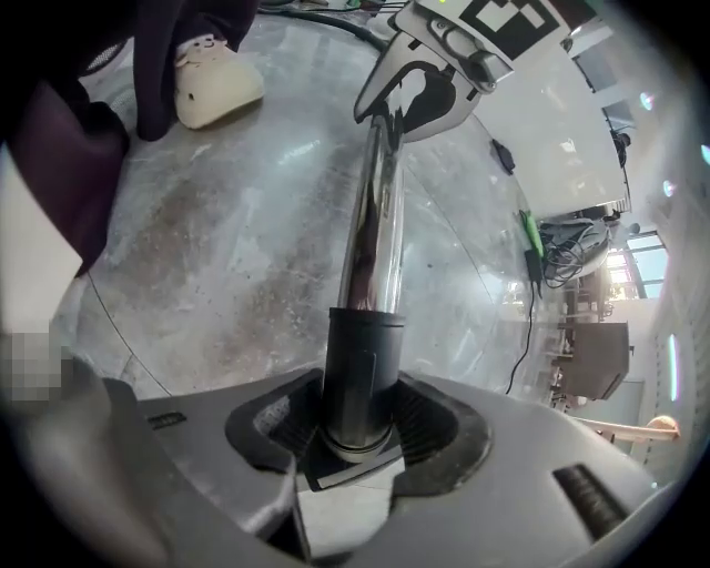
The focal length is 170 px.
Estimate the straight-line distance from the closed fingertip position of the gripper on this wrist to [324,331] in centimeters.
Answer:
5.9

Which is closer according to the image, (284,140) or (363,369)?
(363,369)

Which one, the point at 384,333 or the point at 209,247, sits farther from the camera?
the point at 209,247

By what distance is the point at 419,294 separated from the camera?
0.21 meters

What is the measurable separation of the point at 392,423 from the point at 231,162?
0.27 meters

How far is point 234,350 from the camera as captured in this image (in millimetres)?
125

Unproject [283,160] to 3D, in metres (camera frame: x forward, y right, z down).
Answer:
(0.154, -0.082, -0.140)

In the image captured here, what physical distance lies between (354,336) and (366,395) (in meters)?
0.03

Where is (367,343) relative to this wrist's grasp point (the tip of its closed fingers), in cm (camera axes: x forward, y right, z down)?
(-2.1, 1.3, -2.3)

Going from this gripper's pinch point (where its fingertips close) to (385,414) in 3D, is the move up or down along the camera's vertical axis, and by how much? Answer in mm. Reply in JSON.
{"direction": "down", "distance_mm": 18}

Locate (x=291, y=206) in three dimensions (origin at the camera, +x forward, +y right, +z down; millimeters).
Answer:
(155, -66, -80)

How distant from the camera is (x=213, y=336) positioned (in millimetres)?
118

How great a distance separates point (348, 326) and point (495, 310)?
38.2cm

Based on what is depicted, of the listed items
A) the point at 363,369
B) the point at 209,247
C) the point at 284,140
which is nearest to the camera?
the point at 363,369

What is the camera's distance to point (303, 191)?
16.1 centimetres

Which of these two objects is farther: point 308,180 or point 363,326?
point 308,180

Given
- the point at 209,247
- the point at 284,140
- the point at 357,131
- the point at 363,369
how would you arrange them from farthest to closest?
the point at 357,131 → the point at 284,140 → the point at 209,247 → the point at 363,369

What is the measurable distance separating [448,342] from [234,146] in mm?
382

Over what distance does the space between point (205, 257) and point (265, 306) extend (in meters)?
0.07

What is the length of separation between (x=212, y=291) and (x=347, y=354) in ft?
0.43

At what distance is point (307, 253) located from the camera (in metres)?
0.16

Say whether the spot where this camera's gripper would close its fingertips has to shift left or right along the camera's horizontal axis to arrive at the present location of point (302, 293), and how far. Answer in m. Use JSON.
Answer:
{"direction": "left", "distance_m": 0.044}

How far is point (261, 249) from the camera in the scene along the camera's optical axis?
0.14 m

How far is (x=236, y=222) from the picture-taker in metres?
0.13

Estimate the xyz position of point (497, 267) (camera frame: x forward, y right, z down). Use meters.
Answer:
(0.328, 0.333, -0.042)

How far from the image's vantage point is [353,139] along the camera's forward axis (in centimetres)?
19.3

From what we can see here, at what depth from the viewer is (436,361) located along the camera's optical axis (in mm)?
219
